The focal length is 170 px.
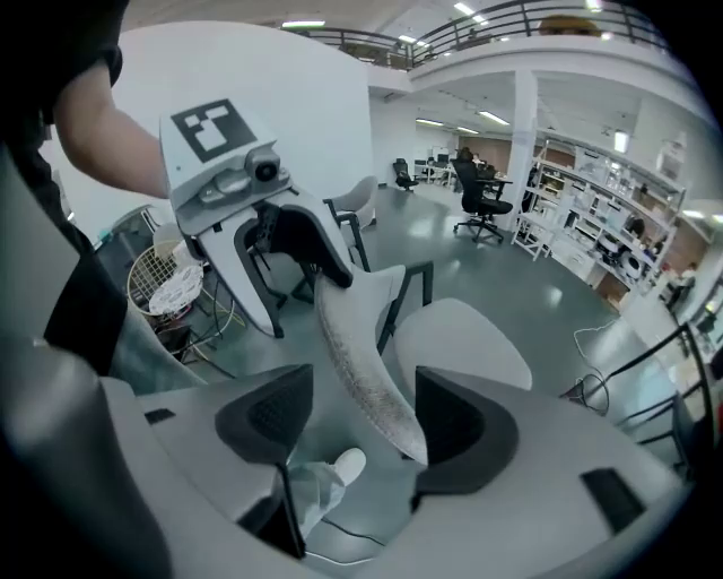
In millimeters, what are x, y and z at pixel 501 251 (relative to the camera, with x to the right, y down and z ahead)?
(1499, -337, 1515)

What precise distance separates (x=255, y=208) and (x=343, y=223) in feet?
2.723

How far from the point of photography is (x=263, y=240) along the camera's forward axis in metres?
0.149

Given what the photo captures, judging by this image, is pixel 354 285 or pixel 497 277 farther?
pixel 497 277

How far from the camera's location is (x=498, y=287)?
119.4 centimetres

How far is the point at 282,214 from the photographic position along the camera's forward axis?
13.4 cm

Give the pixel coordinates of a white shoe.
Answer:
[340,467]

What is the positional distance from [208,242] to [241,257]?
2.5 cm

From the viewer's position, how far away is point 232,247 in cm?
10.2

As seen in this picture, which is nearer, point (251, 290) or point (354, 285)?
point (251, 290)

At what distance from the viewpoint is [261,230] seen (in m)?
0.142

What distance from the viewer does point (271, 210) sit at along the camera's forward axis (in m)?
0.129

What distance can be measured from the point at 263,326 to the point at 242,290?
0.093ft

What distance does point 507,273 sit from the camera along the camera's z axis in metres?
1.292

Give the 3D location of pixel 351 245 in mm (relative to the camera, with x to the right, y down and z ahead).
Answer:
(-46, -221, 1003)

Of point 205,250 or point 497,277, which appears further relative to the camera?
point 497,277

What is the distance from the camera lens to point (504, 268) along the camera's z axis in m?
1.335

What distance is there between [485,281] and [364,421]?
1365 mm
